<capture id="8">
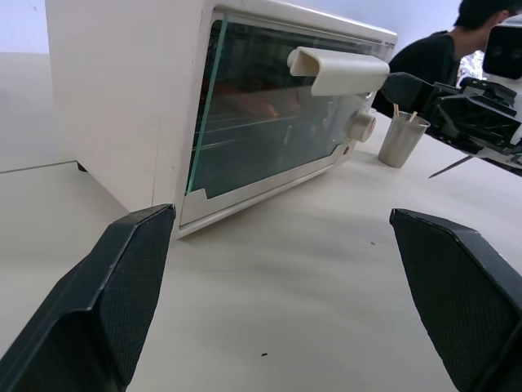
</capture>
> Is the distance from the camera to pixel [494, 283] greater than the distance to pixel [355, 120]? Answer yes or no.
No
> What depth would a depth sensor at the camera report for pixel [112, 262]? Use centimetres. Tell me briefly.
I'd say 6.4 centimetres.
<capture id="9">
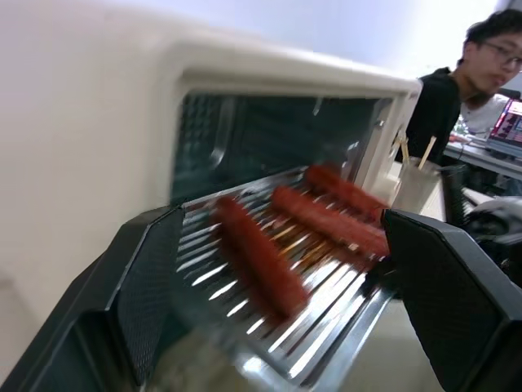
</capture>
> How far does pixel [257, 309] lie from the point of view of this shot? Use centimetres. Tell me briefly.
Close to 18.4 centimetres.
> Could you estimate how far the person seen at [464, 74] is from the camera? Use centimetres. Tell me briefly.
99.1 centimetres.
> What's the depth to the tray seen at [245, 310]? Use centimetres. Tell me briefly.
Around 18.2 centimetres.
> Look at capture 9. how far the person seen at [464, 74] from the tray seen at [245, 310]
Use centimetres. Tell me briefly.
~112.9 centimetres
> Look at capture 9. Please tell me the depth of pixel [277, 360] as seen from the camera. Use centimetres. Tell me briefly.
About 15.5 centimetres from the camera.
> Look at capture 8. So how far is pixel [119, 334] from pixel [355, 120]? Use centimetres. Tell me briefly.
roughly 39.2 centimetres
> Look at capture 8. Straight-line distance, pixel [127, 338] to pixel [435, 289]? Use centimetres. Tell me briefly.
~7.2 centimetres
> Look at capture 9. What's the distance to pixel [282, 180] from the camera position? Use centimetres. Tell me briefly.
That's 36.7 centimetres.
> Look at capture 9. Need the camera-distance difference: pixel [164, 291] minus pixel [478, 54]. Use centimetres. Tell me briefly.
Around -88.0 centimetres, I think.
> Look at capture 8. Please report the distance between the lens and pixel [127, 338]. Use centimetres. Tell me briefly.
6.7 centimetres or so.
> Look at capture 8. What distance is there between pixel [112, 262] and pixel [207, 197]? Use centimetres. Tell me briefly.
Just about 19.3 centimetres.
